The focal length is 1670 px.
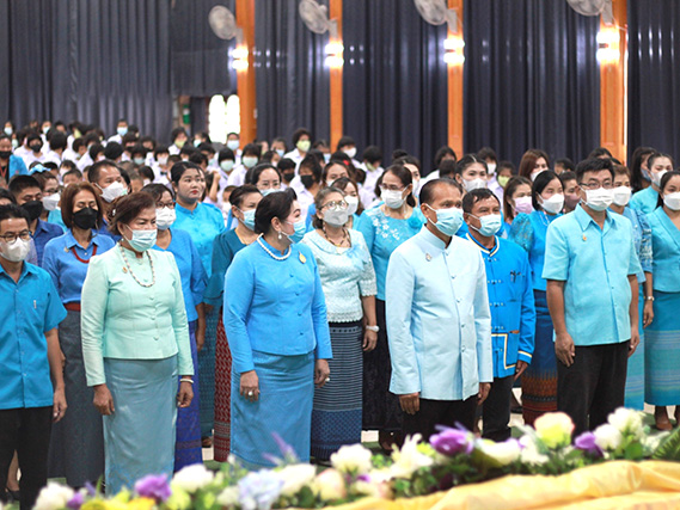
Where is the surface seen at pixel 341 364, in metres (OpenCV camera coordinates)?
(0.01, 0.54, 8.13)

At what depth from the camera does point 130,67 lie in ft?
109

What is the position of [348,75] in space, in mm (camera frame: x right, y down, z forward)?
(126, -2707, 25207)

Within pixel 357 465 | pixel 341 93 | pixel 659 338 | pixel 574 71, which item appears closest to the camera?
pixel 357 465

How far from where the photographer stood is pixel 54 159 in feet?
64.6

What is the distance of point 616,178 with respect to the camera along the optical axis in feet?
30.5

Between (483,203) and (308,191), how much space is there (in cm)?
541

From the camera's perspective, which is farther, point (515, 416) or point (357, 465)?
point (515, 416)

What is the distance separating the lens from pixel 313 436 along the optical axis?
8.13 metres

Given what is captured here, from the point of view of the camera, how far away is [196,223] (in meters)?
9.31

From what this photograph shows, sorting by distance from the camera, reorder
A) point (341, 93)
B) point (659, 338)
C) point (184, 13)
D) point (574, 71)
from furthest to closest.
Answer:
point (184, 13)
point (341, 93)
point (574, 71)
point (659, 338)

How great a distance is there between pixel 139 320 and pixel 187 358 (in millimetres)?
446

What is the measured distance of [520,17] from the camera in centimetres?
2051

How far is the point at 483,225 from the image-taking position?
774 centimetres

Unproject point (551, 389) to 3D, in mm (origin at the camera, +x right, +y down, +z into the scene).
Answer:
(1162, 742, 9177)

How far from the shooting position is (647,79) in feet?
57.3

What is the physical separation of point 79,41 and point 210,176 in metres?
18.4

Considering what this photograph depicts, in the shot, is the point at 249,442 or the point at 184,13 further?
the point at 184,13

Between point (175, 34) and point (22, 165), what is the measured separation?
16.9m

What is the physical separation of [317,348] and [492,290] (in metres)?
1.15

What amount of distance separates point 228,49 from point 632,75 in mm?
14886

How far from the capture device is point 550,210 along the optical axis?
908 centimetres
